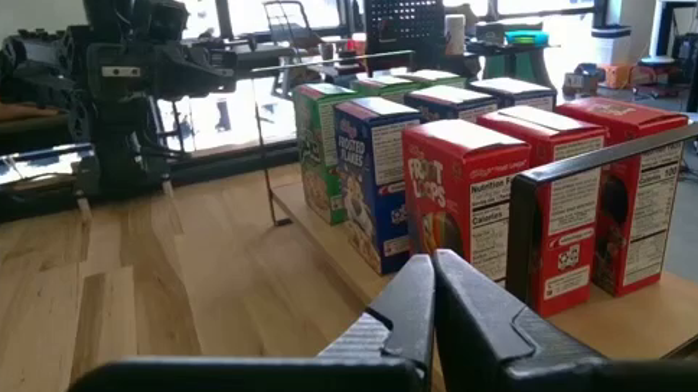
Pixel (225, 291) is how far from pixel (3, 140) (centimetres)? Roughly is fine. Roughly 74cm.
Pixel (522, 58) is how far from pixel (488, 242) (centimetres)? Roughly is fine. Roughly 351cm.
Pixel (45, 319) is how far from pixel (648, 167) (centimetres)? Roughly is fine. Roughly 49cm.
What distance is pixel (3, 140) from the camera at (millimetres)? Roughly 923mm.
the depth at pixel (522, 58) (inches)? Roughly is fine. Roughly 133in.
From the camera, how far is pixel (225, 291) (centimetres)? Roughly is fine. Roughly 44cm.
